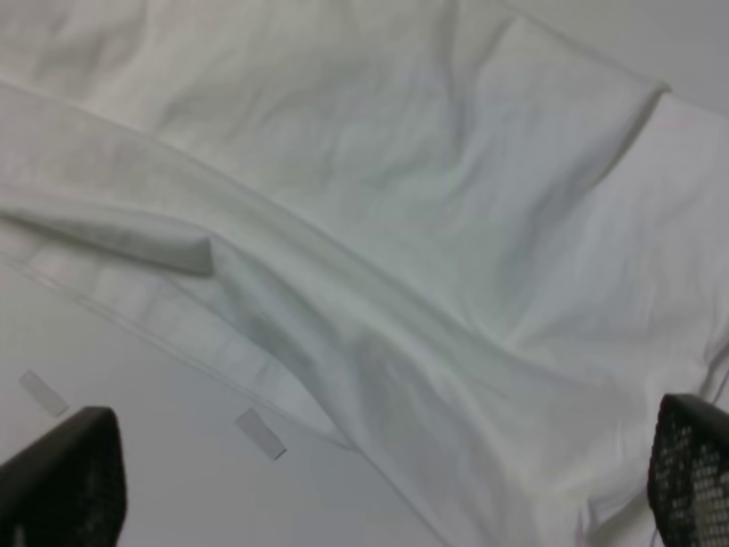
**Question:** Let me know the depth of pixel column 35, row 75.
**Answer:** Pixel column 35, row 75 sits about 37.1 centimeters away.

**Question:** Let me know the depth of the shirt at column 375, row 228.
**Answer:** The shirt at column 375, row 228 sits about 35.8 centimeters away.

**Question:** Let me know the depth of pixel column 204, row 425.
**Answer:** Pixel column 204, row 425 sits about 37.1 centimeters away.

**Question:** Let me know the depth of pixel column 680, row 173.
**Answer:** Pixel column 680, row 173 sits about 34.8 centimeters away.

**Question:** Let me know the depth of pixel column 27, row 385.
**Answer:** Pixel column 27, row 385 sits about 37.9 centimeters away.

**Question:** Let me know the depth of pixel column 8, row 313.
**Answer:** Pixel column 8, row 313 sits about 38.0 centimeters away.

